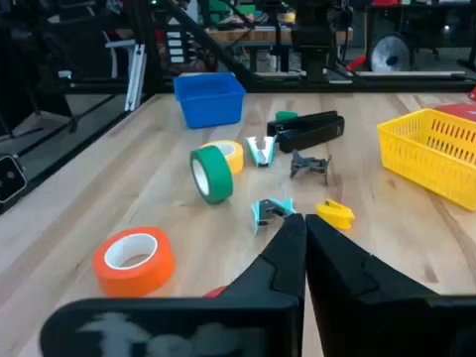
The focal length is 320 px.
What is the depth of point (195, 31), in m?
0.672
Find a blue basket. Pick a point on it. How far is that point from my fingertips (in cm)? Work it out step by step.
Where the fingertips would meet: at (311, 232), depth ≈ 10.9 cm
Blue basket: at (205, 87), depth ≈ 65.4 cm
Ahead = object depth − fingertip depth = 65.4 − 10.9 = 54.5 cm
Right of the fingertips ≈ -16.1 cm
Down from the fingertips ≈ -20.0 cm
Total distance = √(ahead² + right² + down²) = √(54.5² + (-16.1)² + (-20.0)²) = 60.2 cm
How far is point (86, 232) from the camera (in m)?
0.328
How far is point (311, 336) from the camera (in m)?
0.229
